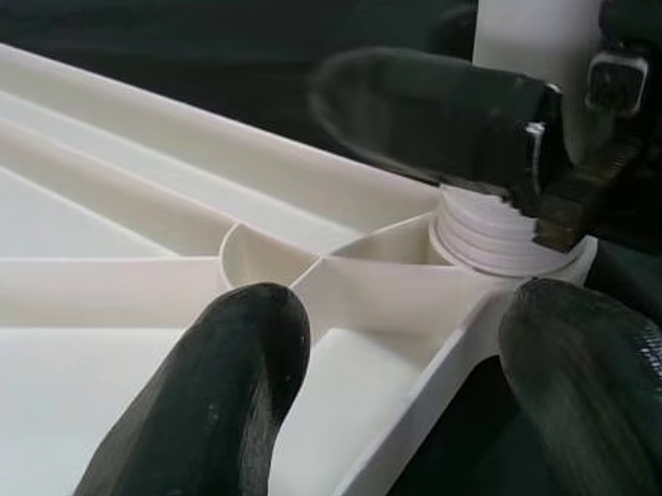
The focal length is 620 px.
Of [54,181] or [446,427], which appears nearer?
[446,427]

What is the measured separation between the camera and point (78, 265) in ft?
0.556

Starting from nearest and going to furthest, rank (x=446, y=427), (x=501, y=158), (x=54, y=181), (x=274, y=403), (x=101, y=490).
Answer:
(x=101, y=490), (x=274, y=403), (x=501, y=158), (x=446, y=427), (x=54, y=181)

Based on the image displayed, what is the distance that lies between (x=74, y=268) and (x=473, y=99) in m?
0.117

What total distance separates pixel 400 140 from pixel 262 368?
0.226 ft

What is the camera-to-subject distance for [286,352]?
3.37 inches

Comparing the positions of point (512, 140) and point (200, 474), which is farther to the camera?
point (512, 140)

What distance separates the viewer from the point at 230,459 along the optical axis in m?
0.063

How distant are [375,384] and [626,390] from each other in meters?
0.110

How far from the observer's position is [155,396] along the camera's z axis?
6.9 cm

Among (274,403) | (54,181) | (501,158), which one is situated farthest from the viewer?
(54,181)

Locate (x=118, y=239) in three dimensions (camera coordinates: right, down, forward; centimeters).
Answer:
(-7.7, -0.3, 22.2)

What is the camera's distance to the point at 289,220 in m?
0.218

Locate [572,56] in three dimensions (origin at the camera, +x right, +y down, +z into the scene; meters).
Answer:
(0.050, -0.039, 0.125)

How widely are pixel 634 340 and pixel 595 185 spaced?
2.11 inches

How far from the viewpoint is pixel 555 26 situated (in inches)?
4.83

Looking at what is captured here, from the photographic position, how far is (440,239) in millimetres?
164

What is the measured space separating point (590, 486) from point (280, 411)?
4.2 centimetres

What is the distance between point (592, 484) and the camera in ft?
0.225

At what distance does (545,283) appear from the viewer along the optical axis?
94mm

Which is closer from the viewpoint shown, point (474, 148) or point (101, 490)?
point (101, 490)

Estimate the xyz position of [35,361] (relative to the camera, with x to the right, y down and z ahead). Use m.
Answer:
(-0.087, 0.034, 0.181)
